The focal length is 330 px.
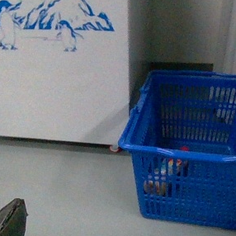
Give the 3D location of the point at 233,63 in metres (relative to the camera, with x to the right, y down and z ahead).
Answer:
(0.416, -0.196, 1.175)

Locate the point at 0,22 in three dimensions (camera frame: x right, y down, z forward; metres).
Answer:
(-0.316, -0.256, 0.912)

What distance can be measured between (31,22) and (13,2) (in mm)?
61

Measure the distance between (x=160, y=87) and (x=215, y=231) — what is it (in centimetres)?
45.9

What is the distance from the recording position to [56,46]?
92.1cm

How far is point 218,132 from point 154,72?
0.29 m

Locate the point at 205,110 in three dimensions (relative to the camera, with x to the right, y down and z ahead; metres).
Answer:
(0.281, -0.024, 1.045)

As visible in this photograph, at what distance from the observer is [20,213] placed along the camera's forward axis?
9.6 centimetres

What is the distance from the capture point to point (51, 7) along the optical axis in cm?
86.3

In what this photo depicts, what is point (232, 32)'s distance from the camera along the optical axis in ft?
3.83

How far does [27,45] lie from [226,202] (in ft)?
2.20

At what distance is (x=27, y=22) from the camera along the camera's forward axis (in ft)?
2.94

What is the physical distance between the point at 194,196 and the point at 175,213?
0.08 m

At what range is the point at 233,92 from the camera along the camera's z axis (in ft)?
3.26

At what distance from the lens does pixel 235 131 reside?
102.4 centimetres

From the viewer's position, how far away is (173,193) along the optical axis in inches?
30.71

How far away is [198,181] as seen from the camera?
743mm
